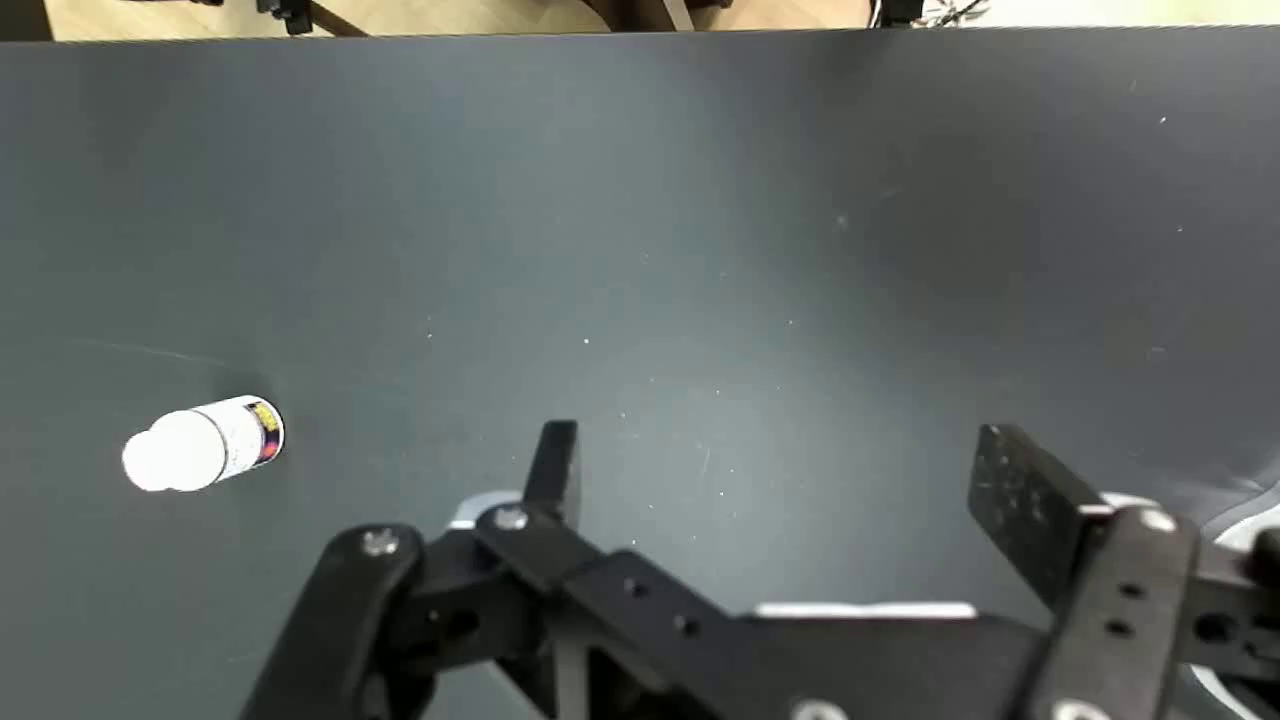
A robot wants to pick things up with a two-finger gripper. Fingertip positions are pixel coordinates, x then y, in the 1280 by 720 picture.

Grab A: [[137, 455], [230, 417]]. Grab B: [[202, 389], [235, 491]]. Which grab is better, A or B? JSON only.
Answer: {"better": "A", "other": "slips"}

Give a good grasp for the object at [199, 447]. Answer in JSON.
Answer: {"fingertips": [[170, 399], [207, 499]]}

